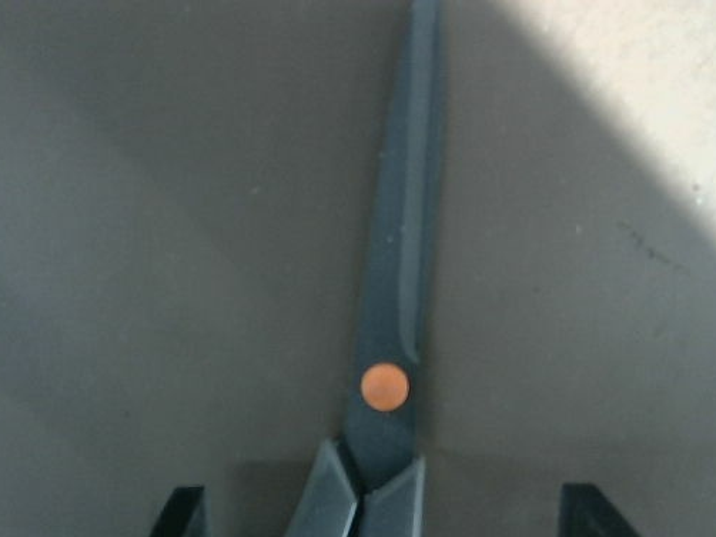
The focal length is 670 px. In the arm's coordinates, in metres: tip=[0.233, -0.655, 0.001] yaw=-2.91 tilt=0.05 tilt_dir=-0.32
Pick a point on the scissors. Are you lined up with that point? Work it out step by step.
Scissors: pixel (380, 414)
Going straight down, the gripper lands at: (384, 502)
Offset right in the image ~ -0.001 m
Offset up in the image ~ 0.025 m
Image right, in the arm's axes = (cos(yaw), sin(yaw)) = (cos(-2.91), sin(-2.91)) = (-0.973, -0.230)
Image up, in the arm's axes = (-sin(yaw), cos(yaw)) = (0.230, -0.973)
Move = offset right * image right + offset up * image up = -0.001 * (-0.973, -0.230) + 0.025 * (0.230, -0.973) = (0.007, -0.024) m
Goal = tip + move = (0.233, -0.655) + (0.007, -0.024) = (0.240, -0.679) m
Distance to move = sqrt(0.007**2 + (-0.024)**2) = 0.025 m
Lined up (within 0.02 m)? 0.025 >= 0.02, so no
